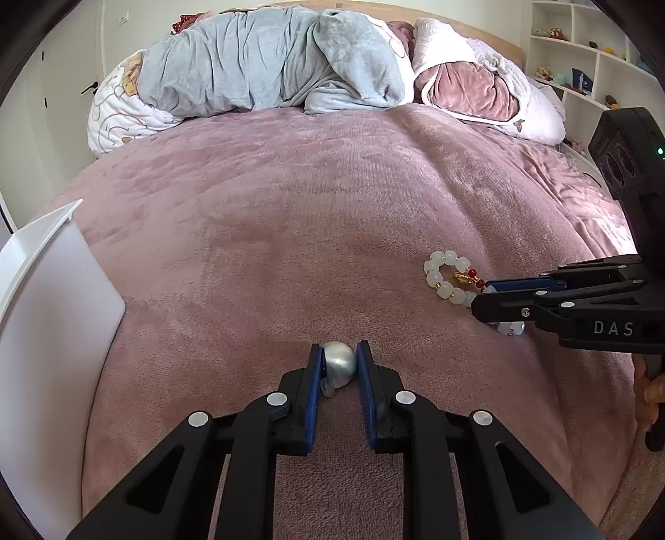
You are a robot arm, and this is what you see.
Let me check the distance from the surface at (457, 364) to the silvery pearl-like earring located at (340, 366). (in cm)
roughly 6.1 cm
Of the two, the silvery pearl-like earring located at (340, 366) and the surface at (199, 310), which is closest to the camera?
the silvery pearl-like earring located at (340, 366)
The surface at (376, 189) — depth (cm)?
roughly 22.8 cm
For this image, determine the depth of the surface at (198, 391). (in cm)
roughly 11.6 cm
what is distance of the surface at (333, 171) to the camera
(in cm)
roughly 26.0 cm
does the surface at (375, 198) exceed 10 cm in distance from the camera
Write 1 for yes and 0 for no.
1
